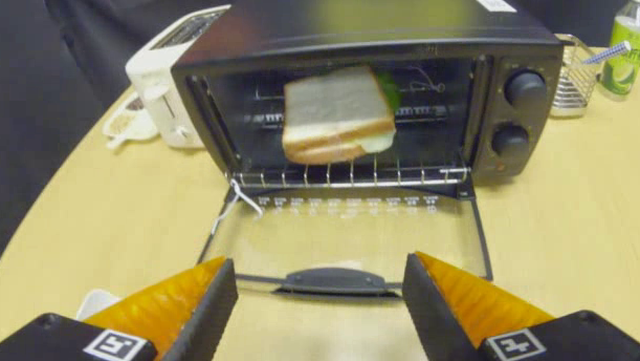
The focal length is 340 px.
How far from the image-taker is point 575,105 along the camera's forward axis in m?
0.362

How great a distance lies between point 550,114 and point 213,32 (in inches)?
17.22

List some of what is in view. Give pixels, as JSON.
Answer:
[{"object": "wire rack", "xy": [354, 174]}, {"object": "worktop", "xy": [636, 232]}]

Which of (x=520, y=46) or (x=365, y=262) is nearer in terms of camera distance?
(x=520, y=46)

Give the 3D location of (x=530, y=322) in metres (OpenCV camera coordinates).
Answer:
(0.067, 0.055, 0.087)

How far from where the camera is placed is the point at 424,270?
13.3cm

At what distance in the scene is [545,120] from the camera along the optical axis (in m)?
0.253

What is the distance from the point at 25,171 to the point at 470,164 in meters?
0.983

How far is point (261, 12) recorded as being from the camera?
0.994ft

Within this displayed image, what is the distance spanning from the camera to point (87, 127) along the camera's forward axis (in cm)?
80.3

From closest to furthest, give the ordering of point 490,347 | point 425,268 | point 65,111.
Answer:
point 490,347, point 425,268, point 65,111

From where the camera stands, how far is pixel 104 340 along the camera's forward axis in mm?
69

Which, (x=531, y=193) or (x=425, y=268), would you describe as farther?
(x=531, y=193)

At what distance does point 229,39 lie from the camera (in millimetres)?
262

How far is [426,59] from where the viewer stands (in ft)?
0.729

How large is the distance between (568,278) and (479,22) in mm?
267

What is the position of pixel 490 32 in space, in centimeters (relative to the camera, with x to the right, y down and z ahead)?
(13.0, -12.4, 21.3)

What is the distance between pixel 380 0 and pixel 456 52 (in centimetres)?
12.2
